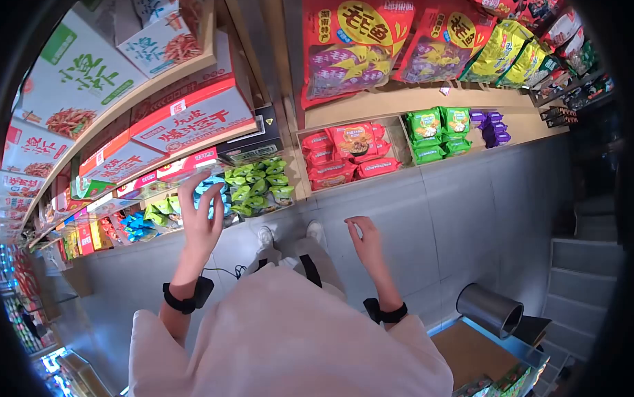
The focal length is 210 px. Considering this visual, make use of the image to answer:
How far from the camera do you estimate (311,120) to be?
67.9cm

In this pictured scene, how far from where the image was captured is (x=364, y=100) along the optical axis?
69.0cm

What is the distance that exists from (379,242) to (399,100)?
57.0cm

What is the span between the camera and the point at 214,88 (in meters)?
0.241

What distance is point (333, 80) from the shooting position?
0.387 meters

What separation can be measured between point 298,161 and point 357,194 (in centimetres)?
72.7

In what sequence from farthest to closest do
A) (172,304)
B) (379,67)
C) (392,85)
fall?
(392,85), (379,67), (172,304)

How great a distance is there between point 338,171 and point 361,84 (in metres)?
0.338

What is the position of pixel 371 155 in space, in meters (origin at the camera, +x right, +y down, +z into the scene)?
(0.187, -0.148, 0.703)

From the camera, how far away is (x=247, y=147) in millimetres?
463

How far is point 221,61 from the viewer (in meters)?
0.243

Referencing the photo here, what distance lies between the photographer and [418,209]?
1.484 m

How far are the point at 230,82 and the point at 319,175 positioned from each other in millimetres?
488

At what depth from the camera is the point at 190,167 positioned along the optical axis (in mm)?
451

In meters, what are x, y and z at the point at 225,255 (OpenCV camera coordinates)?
(-0.657, 0.409, 1.389)

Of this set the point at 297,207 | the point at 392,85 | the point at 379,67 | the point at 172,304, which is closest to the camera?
the point at 172,304

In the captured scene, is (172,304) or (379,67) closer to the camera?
(172,304)

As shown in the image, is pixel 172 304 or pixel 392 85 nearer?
pixel 172 304

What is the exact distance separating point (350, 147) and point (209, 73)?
1.626 ft

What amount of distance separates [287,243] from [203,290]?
1.036 metres

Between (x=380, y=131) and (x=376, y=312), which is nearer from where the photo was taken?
(x=376, y=312)

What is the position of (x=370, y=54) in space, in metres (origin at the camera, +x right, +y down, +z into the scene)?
(0.109, -0.286, 0.342)

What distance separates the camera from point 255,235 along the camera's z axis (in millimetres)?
1391
